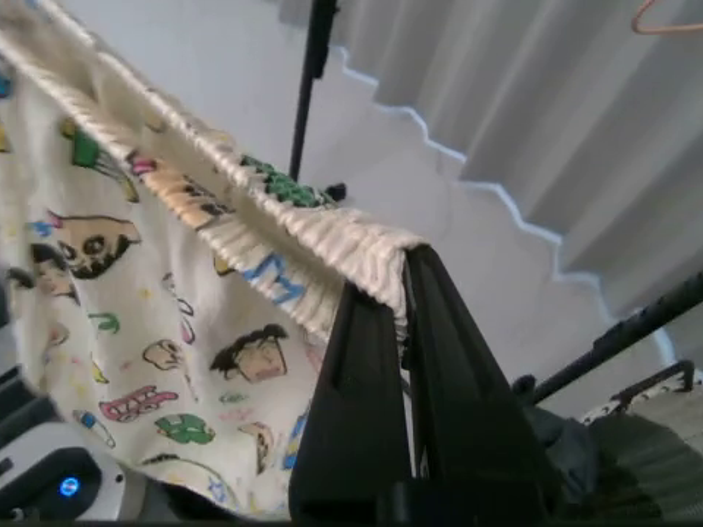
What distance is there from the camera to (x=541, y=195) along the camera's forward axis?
1.366 meters

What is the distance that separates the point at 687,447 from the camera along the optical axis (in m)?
0.804

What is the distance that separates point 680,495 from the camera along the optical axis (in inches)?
33.53

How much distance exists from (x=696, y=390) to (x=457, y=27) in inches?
43.64

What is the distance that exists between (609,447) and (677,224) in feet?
1.877

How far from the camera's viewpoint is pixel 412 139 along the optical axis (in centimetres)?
157.5

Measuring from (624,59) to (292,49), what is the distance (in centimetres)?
110.8

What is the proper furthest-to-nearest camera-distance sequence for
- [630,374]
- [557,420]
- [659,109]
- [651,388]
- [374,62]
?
1. [374,62]
2. [630,374]
3. [659,109]
4. [651,388]
5. [557,420]

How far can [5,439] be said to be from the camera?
0.462 m

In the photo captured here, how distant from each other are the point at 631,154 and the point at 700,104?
18.9cm

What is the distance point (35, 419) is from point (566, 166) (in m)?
1.266

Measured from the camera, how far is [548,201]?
1364 mm

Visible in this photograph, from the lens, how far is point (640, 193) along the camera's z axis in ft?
3.675

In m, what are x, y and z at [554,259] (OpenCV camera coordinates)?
(0.606, -0.011, 1.406)

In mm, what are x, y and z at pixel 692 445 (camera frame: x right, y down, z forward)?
(585, 314, 799)

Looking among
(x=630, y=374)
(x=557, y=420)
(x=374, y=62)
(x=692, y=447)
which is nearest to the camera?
(x=557, y=420)

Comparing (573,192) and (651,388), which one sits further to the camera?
(573,192)

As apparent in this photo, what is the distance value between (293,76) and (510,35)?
2.393ft

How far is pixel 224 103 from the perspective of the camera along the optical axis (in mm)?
1478

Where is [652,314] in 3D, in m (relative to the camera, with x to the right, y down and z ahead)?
(0.398, 0.067, 0.618)

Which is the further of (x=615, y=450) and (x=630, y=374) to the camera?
(x=630, y=374)

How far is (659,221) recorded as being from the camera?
114.8 centimetres

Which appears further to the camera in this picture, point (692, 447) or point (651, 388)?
point (692, 447)
